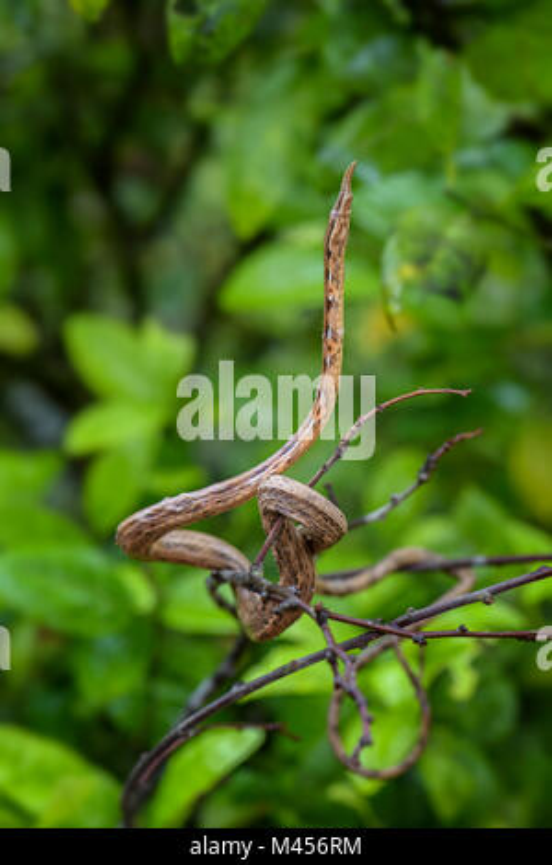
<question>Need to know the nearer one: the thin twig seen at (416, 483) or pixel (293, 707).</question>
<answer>The thin twig seen at (416, 483)</answer>
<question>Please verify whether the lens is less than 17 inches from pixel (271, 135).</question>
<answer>No</answer>
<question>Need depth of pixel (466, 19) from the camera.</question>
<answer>36.5 inches</answer>
